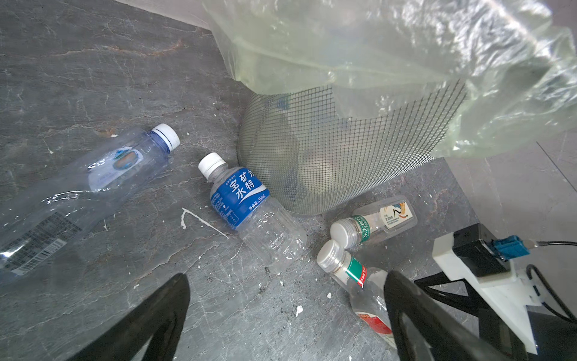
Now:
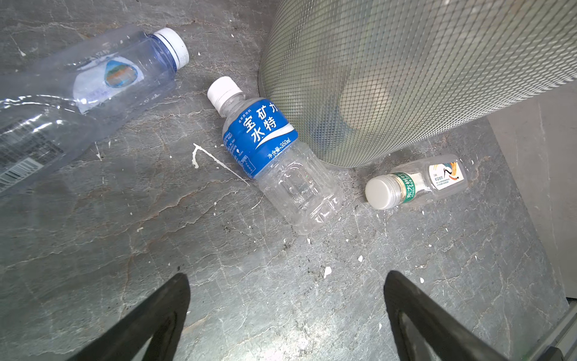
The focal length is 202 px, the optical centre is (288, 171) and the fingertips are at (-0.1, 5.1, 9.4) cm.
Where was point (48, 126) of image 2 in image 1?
[74, 213]
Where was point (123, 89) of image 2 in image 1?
[127, 170]
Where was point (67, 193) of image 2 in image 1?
[79, 261]
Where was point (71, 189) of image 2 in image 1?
[82, 257]
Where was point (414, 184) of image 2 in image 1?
[368, 225]
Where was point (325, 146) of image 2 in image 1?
[292, 199]
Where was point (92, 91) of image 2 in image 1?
[103, 175]
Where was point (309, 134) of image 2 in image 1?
[280, 190]
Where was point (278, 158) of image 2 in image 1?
[256, 210]
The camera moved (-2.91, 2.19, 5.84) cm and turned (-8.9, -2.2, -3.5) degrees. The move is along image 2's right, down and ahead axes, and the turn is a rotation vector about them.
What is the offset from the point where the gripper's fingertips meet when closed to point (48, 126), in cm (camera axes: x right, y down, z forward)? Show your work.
In image 1: (74, 213)
Lens distortion: small
Corrected for the turn = (74, 213) rotated by (8.9, 2.2, 3.5) degrees = (92, 168)
Shift in x = 92 − 48 = 44 px
Pixels from centre = 92 − 288 = -196 px
Depth = (focal length × move right − pixels from centre × move ahead) / shift = (202 × (-2.91) − (-196) × 5.84) / 44 = (-587.82 − (-1144.64)) / 44 = 556.82 / 44 = 12.7 cm
Right of the camera ≈ -15.1 cm
Down from the camera ≈ -2.6 cm
Offset = (right, down, depth) − fingertips = (-15.1, -2.6, 12.7) − (-0.1, 5.1, 9.4) = (-15.0, -7.7, 3.3) cm
Would closing now pinch that exact spot? no
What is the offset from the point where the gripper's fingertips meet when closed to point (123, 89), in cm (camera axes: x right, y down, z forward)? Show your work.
In image 1: (127, 170)
Lens distortion: small, but non-square pixels can throw off triangulation
Estimated depth ≈ 15.9 cm
Right of the camera ≈ -13.0 cm
Down from the camera ≈ -6.0 cm
Offset = (right, down, depth) − fingertips = (-13.0, -6.0, 15.9) − (-0.1, 5.1, 9.4) = (-12.9, -11.1, 6.5) cm
Would closing now pinch that exact spot? no
